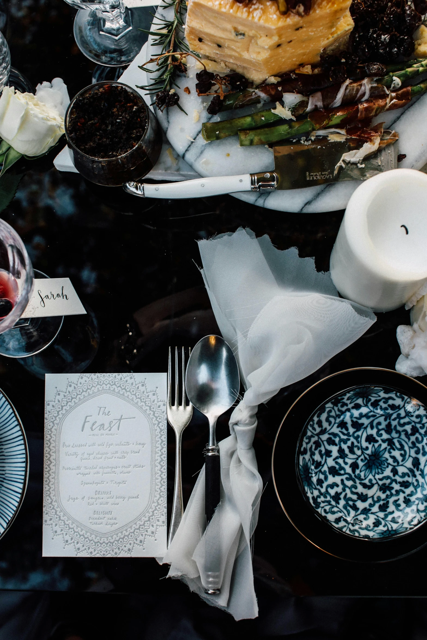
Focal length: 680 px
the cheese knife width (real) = 4 cm
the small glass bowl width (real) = 8 cm
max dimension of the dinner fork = 17 cm
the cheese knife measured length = 22 cm
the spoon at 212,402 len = 22 cm
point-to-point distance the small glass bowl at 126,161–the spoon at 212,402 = 21 cm
